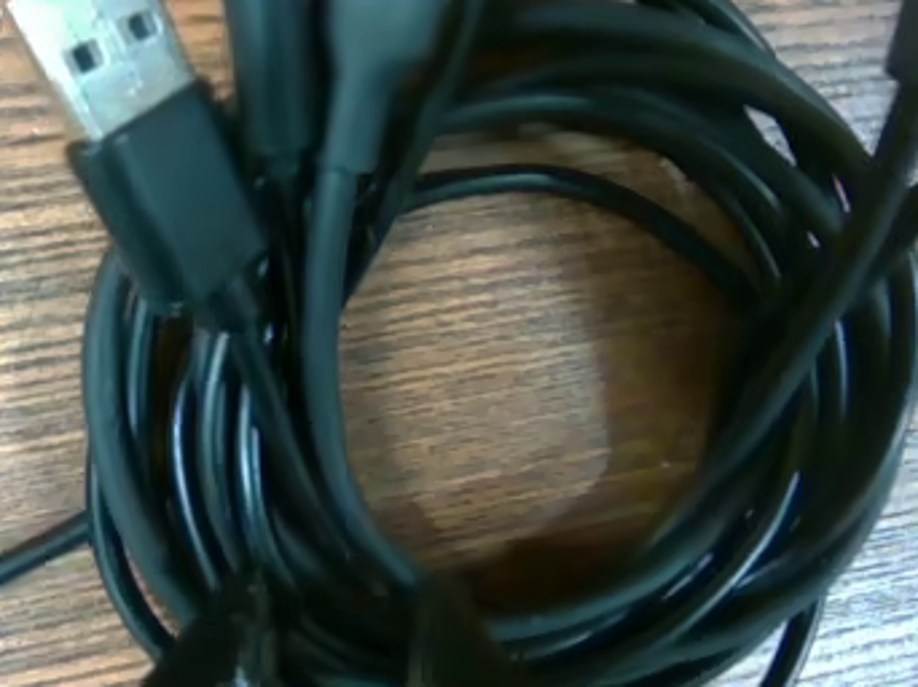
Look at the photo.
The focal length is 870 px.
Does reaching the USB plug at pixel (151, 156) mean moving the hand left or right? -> My answer: left.
